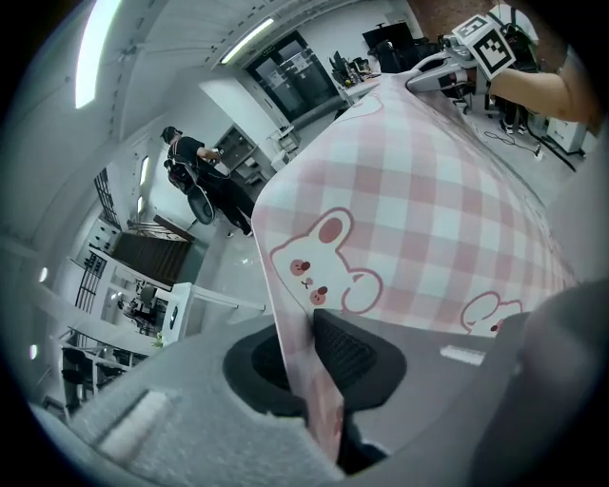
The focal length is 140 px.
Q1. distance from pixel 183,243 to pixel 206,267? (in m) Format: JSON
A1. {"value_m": 1.03}

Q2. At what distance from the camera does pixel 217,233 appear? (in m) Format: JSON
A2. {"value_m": 1.59}

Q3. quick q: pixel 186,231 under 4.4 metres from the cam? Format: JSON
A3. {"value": true}

